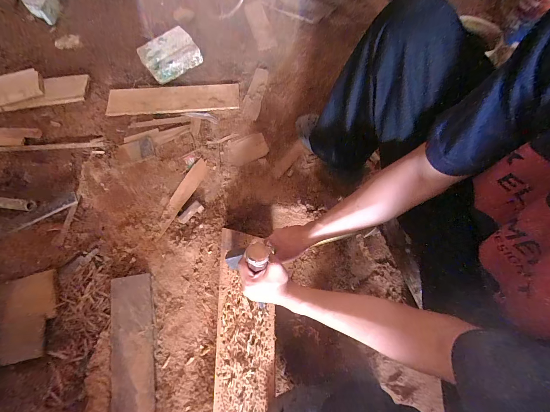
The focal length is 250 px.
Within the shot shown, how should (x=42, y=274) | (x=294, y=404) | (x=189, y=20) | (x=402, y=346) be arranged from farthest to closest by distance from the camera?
(x=189, y=20)
(x=42, y=274)
(x=294, y=404)
(x=402, y=346)

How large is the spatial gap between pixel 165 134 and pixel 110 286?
17.63 inches

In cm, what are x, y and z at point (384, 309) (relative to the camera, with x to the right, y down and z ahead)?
(15.4, 14.6, 36.3)

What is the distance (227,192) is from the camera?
0.714 m

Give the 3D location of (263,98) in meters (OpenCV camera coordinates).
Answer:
(-0.037, -0.356, 0.836)

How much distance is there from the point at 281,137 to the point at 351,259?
430mm

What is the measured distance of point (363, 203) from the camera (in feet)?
1.389

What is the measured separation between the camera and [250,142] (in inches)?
30.95

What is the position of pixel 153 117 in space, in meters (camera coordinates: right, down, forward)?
(-0.381, -0.278, 0.792)

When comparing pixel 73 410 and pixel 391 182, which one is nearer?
pixel 391 182

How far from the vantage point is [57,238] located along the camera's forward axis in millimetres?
665

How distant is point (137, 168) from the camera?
2.455 feet

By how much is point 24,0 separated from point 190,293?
1272 millimetres

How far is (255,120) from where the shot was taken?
817 millimetres

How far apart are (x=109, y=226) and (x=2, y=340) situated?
0.308m

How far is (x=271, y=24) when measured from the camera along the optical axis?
3.226 feet

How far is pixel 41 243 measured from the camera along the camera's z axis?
0.651m

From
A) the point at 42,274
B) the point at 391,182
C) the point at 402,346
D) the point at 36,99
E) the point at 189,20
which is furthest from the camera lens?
the point at 189,20

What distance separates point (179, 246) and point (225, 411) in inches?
14.34

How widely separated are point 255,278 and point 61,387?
0.501 m

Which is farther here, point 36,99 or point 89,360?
point 36,99

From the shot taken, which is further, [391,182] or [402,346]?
[391,182]

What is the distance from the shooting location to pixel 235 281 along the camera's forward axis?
0.580 metres
